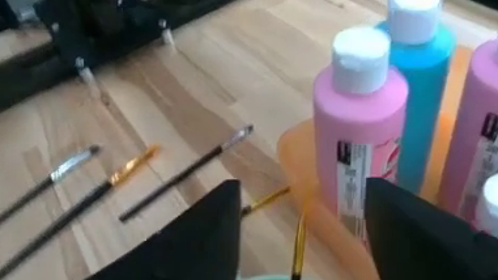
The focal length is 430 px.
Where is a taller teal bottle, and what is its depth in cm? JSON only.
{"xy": [422, 37], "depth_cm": 23.1}
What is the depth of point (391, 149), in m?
0.227
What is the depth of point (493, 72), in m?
0.215
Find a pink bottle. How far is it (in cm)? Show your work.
Position in the image: (361, 89)
Edges: (315, 132), (400, 132)
Span in pixels = 400 - 315 = 85 px
Real span ≈ 4.5 cm
Depth = focal length · real span / span in pixels = 430 · 4.5 / 85 = 22.8 cm
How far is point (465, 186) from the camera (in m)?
0.268
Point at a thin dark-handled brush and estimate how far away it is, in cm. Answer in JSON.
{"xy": [123, 173], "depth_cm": 38.3}
